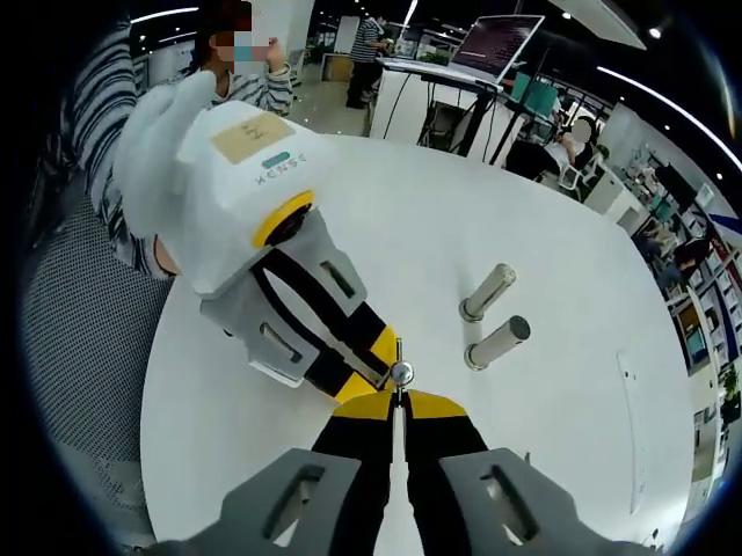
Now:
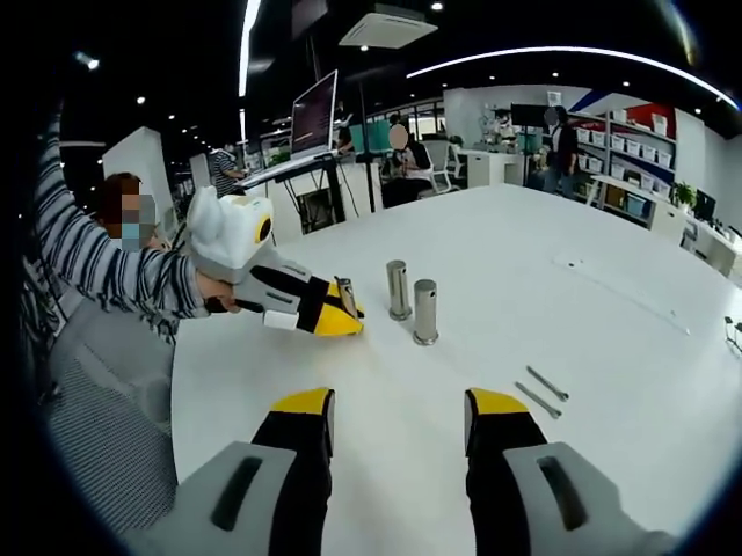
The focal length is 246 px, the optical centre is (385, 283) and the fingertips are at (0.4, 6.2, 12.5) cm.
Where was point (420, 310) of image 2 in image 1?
[495, 339]
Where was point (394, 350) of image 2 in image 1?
[440, 351]
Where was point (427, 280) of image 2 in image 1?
[524, 322]
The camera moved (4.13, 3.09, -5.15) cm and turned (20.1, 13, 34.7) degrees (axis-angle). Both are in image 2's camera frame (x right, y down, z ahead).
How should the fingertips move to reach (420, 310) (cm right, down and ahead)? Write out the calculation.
Match in image 1: (495, 339)
Lens distortion: too large to triangulate
Estimated depth ≈ 21.5 cm
Right of the camera = (x - centre x) * depth / focal length = (420 - 385) * 21.5 / 246 = 3.1 cm
Down from the camera = (y - centre y) * depth / focal length = (310 - 283) * 21.5 / 246 = 2.4 cm
Offset = (right, down, depth) - fingertips = (3.1, 2.4, 21.5) - (0.4, 6.2, 12.5) = (2.7, -3.8, 9.0) cm
Between the fingers? no
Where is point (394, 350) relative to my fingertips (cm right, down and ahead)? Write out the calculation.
Match in image 1: (440, 351)
Lens distortion: small
Corrected for the turn = (440, 351) rotated by (-20.1, -13, -34.7) degrees = (449, 413)
Parallax in y = 413 - 350 = 63 px
Pixels from centre = 413 - 283 = 130 px
Depth = (focal length * move down - pixels from centre * move ahead) / parallax = (246 * 3.09 - 130 * (-5.15)) / 63 = (760.14 - (-669.5)) / 63 = 1429.64 / 63 = 22.7 cm
Right of the camera = (x - centre x) * depth / focal length = (394 - 385) * 22.7 / 246 = 0.8 cm
Down from the camera = (y - centre y) * depth / focal length = (350 - 283) * 22.7 / 246 = 6.2 cm
Offset = (right, down, depth) - fingertips = (0.8, 6.2, 22.7) - (0.4, 6.2, 12.5) = (0.4, 0.0, 10.2) cm
Between the fingers? no
